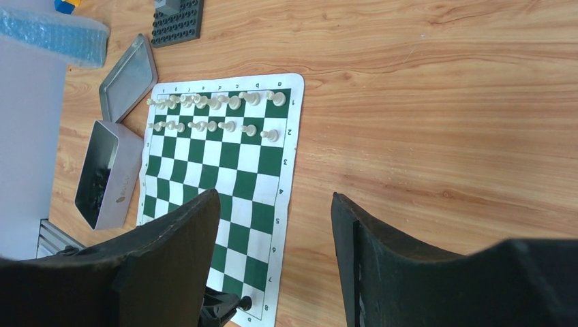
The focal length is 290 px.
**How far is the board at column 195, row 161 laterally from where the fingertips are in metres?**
Left by 0.137 meters.

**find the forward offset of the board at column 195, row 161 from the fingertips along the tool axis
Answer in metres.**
0.212 meters.

